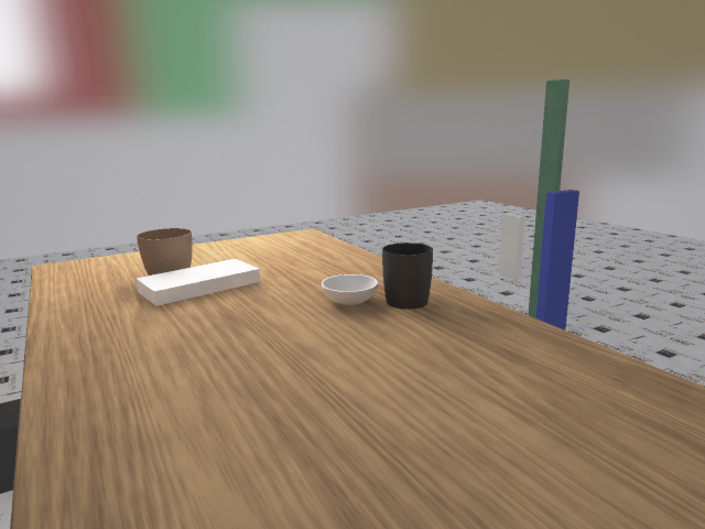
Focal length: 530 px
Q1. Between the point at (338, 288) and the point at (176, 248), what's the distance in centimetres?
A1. 32 cm

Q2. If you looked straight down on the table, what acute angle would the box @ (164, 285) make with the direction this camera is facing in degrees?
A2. 52 deg

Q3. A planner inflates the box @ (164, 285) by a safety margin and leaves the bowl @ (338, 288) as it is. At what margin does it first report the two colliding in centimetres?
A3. 15 cm

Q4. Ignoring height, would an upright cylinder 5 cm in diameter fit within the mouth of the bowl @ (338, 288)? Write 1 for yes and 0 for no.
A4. 1

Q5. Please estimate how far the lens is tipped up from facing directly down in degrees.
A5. 74 deg

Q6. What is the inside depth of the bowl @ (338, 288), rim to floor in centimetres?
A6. 3 cm

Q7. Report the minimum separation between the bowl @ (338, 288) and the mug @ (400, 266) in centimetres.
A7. 1 cm

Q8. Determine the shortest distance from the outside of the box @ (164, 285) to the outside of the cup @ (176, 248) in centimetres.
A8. 2 cm

